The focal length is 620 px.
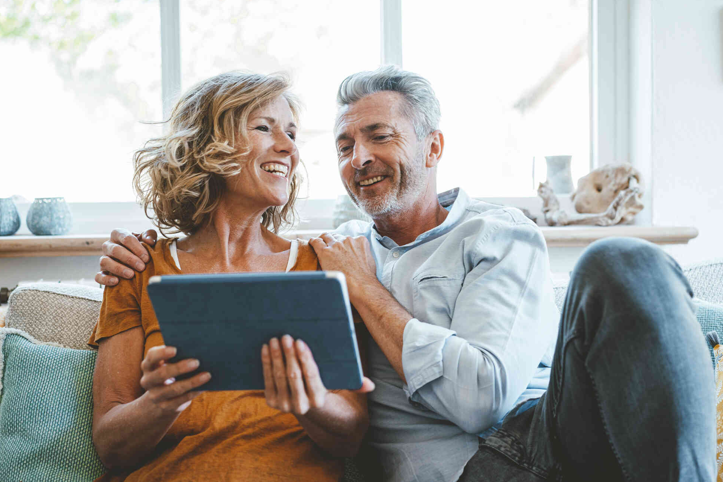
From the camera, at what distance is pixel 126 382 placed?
4.00ft

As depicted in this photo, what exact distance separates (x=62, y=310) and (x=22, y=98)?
4.82 feet

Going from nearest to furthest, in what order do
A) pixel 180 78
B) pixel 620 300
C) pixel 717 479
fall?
pixel 620 300
pixel 717 479
pixel 180 78

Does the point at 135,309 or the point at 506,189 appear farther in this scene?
the point at 506,189

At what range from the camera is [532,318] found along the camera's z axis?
121cm

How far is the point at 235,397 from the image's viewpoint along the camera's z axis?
1.21 metres

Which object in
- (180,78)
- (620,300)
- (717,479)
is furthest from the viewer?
(180,78)

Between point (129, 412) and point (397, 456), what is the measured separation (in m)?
0.52

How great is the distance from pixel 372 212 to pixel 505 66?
1.35 meters

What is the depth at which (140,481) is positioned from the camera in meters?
1.14

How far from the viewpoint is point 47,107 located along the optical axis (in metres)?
2.53

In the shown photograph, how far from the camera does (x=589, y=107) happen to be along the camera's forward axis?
8.53 feet

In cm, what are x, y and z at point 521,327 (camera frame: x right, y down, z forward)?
(31, 17, 118)

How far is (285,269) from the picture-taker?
1.38 m

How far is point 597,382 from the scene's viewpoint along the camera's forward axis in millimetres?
930

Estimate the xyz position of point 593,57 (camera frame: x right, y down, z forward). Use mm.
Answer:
(959, -762, 2570)

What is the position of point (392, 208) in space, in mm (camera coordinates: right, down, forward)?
(75, -78, 1506)

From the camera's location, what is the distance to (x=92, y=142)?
2527 millimetres

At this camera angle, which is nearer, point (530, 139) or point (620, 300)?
point (620, 300)

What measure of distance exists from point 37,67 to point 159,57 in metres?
0.51

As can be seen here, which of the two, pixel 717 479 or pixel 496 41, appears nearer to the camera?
pixel 717 479

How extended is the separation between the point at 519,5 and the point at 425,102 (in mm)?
1247

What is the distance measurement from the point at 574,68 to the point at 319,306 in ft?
7.11
